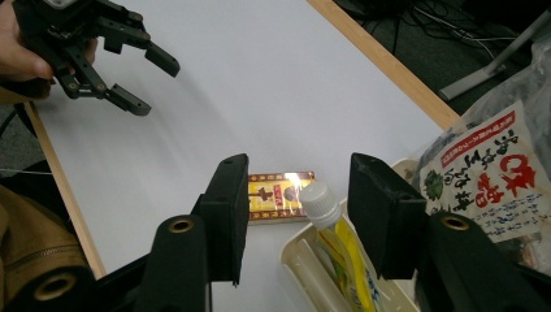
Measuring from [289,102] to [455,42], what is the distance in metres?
1.72

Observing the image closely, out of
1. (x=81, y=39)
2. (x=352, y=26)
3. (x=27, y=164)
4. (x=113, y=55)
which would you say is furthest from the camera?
(x=27, y=164)

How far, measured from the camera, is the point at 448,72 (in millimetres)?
1545

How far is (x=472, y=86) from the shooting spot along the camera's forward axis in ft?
4.85

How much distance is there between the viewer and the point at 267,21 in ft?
1.76

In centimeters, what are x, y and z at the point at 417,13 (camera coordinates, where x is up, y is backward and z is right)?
(89.4, -175.6, 89.4)

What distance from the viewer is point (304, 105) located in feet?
1.48

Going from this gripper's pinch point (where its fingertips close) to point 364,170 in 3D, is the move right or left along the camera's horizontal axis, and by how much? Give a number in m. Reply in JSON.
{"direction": "right", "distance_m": 0.019}

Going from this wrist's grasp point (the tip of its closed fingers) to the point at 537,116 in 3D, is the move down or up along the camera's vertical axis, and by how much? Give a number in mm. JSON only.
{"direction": "up", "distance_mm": 36}

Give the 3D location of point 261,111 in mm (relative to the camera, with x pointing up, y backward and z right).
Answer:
(70, -437, -20)

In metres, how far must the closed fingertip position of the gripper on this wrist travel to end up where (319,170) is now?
0.29

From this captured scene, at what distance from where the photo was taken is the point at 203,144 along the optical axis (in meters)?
0.40

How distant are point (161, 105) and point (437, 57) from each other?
1.67 m

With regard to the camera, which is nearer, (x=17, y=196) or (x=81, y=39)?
(x=81, y=39)

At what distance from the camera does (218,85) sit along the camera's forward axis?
45.2cm

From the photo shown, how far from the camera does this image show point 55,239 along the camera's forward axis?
338 mm

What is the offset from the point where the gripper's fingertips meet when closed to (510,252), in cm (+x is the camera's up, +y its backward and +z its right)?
(-6.4, -9.1, 16.2)

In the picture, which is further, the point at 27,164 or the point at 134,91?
the point at 27,164

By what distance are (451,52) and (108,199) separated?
6.196 ft

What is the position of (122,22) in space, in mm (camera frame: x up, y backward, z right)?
(143, -301, -163)

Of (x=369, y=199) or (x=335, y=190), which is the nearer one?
(x=369, y=199)

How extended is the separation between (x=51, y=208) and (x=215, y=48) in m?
0.35

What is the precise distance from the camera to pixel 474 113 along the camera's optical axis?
0.862ft

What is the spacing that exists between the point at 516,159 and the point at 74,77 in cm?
39.2

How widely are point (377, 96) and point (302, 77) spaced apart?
0.13m

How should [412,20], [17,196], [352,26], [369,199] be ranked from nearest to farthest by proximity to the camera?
[369,199] → [17,196] → [352,26] → [412,20]

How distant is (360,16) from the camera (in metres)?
1.63
